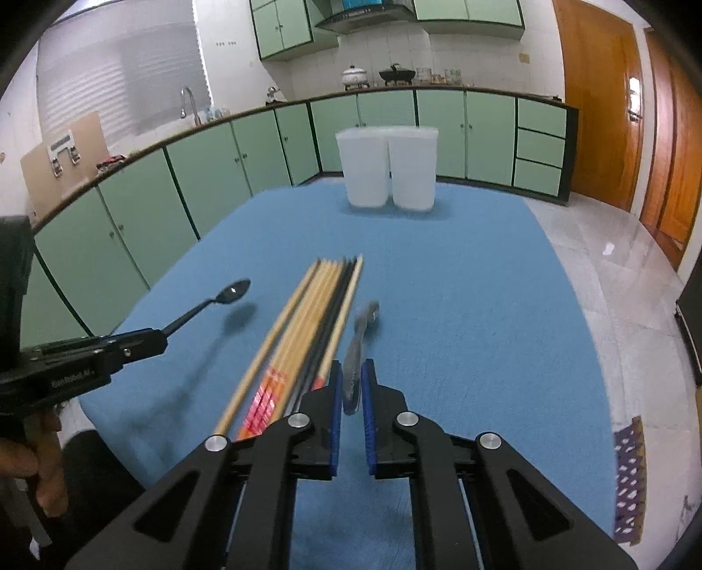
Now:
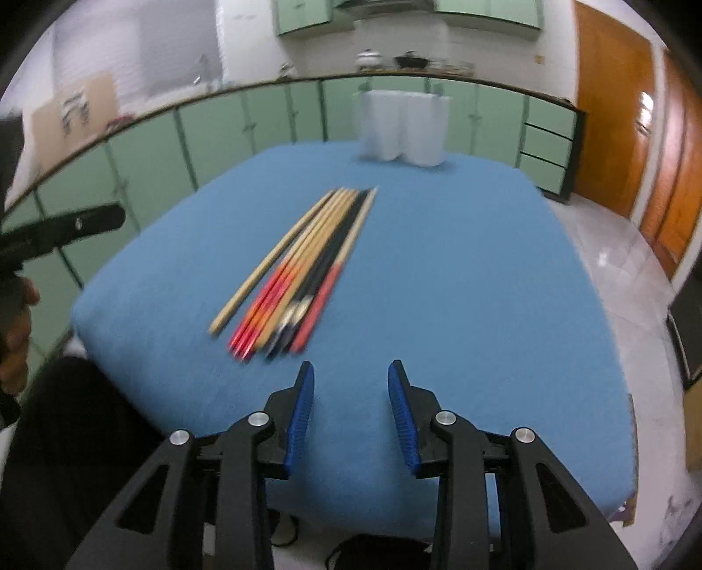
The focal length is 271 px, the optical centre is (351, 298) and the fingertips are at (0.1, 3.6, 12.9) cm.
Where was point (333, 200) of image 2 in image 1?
[319, 274]
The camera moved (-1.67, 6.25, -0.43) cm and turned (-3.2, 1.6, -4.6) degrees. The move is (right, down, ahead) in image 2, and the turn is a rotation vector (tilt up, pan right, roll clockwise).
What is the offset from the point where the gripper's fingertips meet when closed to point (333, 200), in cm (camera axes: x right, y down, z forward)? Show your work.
In image 1: (319, 274)
Lens distortion: too large to triangulate
Depth ~ 29.5 cm
Right of the camera ~ -2.0 cm
Down from the camera ~ -11.3 cm
Offset = (right, down, depth) - fingertips = (-2.0, -11.3, 29.5) - (0.1, 3.6, 12.9) = (-2.1, -14.9, 16.6) cm
If I closed now, would that point be between the fingertips? no
